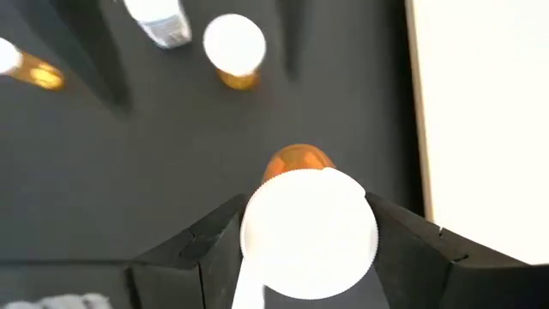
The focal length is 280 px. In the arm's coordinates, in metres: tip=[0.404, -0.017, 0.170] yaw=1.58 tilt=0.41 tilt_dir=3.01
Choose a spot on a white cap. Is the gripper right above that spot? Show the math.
White cap: pixel (235, 43)
Where the gripper would land: (302, 203)
Gap right in the image ≈ -0.036 m
Gap up in the image ≈ 0.112 m
Image right, in the arm's axes = (cos(yaw), sin(yaw)) = (cos(1.58), sin(1.58)) = (-0.009, 1.000)
Image up, in the arm's axes = (-sin(yaw), cos(yaw)) = (-1.000, -0.009)
Move = gap right × image right + gap up × image up = -0.036 × (-0.009, 1.000) + 0.112 × (-1.000, -0.009) = (-0.112, -0.037) m
Target = tip + move = (0.404, -0.017) + (-0.112, -0.037) = (0.292, -0.054) m
Distance to move = √((-0.112)² + (-0.037)²) = 0.118 m
Lined up (within 0.02 m)? 0.118 ≥ 0.02, so no
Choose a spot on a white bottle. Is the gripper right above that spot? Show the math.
White bottle: pixel (159, 14)
Where the gripper would land: (302, 203)
Gap right in the image ≈ -0.098 m
Gap up in the image ≈ 0.136 m
Image right, in the arm's axes = (cos(yaw), sin(yaw)) = (cos(1.58), sin(1.58)) = (-0.009, 1.000)
Image up, in the arm's axes = (-sin(yaw), cos(yaw)) = (-1.000, -0.009)
Move = gap right × image right + gap up × image up = -0.098 × (-0.009, 1.000) + 0.136 × (-1.000, -0.009) = (-0.135, -0.099) m
Target = tip + move = (0.404, -0.017) + (-0.135, -0.099) = (0.269, -0.116) m
Distance to move = √((-0.135)² + (-0.099)²) = 0.167 m
Lined up (within 0.02 m)? 0.167 ≥ 0.02, so no
